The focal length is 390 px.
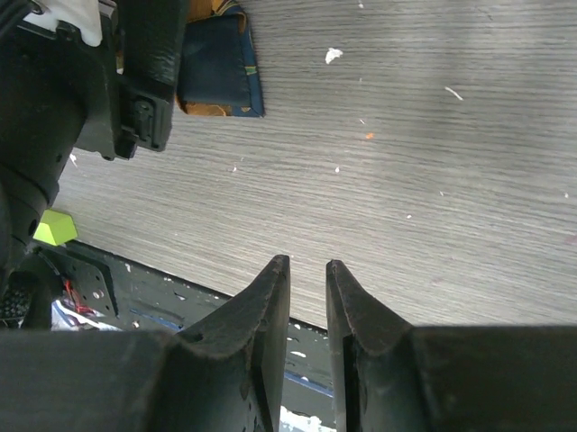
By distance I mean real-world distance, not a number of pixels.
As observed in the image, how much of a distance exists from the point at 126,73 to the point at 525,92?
0.564 ft

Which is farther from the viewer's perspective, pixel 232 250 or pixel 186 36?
pixel 232 250

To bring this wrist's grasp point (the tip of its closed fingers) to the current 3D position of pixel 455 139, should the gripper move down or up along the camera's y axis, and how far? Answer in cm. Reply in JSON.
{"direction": "up", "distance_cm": 5.8}

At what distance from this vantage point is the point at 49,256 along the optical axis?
45.9 cm

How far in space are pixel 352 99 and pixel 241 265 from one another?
0.528 ft

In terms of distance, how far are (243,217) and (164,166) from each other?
7.8cm

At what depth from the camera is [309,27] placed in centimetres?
20.4

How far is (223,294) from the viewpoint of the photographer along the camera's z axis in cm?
34.2

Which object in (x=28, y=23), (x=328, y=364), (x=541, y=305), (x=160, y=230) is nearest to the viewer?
(x=28, y=23)

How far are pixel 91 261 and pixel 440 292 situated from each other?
0.36m

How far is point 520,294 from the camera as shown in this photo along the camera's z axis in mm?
201

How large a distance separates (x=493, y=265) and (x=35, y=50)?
0.731 feet

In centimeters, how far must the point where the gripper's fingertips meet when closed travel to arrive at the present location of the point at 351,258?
10.8

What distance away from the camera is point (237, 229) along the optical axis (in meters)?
0.30

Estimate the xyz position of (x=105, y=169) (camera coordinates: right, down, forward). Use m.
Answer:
(-0.160, -0.041, 0.353)

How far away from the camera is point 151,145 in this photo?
0.20 meters

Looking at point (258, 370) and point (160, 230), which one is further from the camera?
point (160, 230)

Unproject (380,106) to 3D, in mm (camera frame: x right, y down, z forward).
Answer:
(48, -57, 201)

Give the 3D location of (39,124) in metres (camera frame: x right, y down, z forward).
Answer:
(-0.084, -0.031, 0.137)

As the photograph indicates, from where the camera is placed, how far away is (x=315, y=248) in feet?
0.86

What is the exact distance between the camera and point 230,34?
8.81 inches

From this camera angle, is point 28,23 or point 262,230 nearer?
point 28,23

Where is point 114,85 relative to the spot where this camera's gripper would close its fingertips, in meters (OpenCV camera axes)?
(-0.074, -0.070, 0.005)

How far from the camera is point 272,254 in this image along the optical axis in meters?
0.29

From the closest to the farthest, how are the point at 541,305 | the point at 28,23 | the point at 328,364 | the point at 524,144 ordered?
1. the point at 28,23
2. the point at 524,144
3. the point at 541,305
4. the point at 328,364

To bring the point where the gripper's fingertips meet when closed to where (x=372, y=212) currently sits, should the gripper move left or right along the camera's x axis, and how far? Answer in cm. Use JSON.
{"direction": "right", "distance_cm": 4.3}

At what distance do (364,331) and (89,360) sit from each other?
56mm
